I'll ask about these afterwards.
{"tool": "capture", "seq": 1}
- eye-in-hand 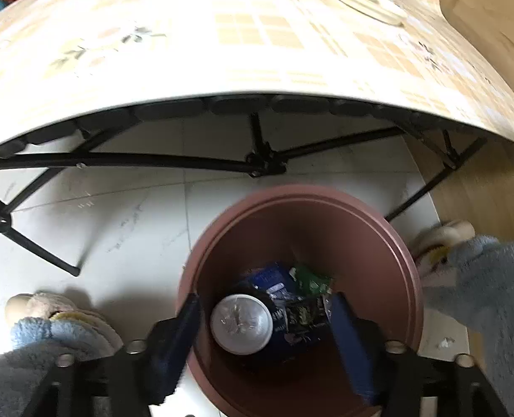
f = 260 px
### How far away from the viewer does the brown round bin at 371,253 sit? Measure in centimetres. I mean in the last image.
About 30.0 cm

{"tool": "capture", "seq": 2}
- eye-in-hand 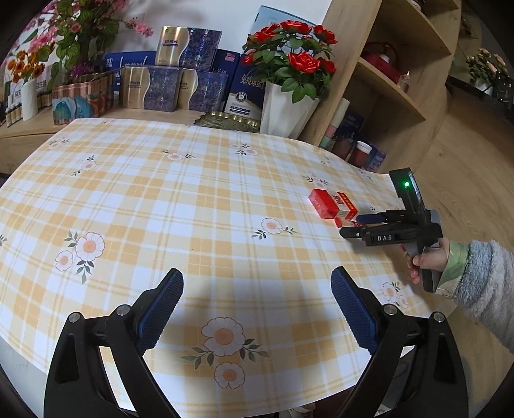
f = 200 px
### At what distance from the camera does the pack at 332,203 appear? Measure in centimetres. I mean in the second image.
About 34.1 cm

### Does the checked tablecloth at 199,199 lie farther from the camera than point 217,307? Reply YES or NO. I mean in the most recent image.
YES

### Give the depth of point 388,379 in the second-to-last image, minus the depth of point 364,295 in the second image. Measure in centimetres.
-2.1 cm

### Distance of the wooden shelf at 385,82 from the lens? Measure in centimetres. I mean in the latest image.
About 42.2 cm

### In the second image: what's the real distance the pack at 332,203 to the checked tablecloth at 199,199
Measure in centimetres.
About 22.9 cm

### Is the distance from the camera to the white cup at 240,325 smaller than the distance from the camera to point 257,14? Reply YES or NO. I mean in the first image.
NO

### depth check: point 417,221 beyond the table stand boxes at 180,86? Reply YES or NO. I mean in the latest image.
NO

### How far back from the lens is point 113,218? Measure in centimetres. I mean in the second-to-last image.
About 56.2 cm

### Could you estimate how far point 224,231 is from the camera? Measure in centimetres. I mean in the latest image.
About 24.6 cm

